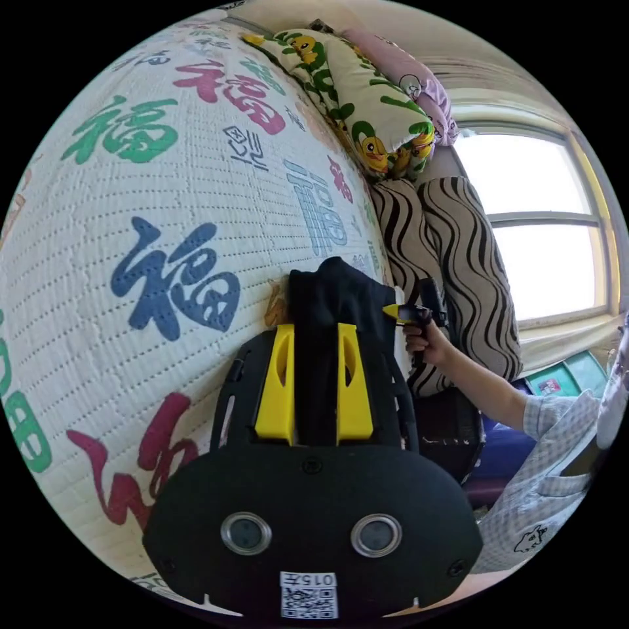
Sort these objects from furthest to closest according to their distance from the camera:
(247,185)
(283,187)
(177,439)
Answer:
(283,187), (247,185), (177,439)

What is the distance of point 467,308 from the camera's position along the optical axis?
670 mm

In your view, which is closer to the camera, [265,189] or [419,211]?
[265,189]

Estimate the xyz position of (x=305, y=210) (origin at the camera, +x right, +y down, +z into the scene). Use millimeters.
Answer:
(-15, -151, 226)

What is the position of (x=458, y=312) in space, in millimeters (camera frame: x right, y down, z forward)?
(665, -38, 707)

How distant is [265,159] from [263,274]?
155 millimetres

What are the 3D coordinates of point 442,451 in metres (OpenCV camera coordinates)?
(0.538, 0.554, 0.555)

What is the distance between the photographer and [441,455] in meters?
0.547

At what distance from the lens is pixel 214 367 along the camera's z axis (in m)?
0.109

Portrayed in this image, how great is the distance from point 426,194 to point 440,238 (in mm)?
219

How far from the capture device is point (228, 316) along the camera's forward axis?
0.123 m

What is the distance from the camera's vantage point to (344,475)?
4.3 cm

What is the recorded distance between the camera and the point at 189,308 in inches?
3.90

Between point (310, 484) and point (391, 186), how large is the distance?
0.952 metres

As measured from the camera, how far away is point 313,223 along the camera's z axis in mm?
240

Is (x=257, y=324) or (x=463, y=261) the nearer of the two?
(x=257, y=324)

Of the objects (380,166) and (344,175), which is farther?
(380,166)

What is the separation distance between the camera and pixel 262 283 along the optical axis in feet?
0.502

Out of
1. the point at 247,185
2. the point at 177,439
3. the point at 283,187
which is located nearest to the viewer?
the point at 177,439

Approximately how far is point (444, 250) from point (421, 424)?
0.797 m

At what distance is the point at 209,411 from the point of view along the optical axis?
100 millimetres

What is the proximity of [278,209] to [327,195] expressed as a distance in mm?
173

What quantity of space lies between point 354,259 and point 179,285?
0.330 meters
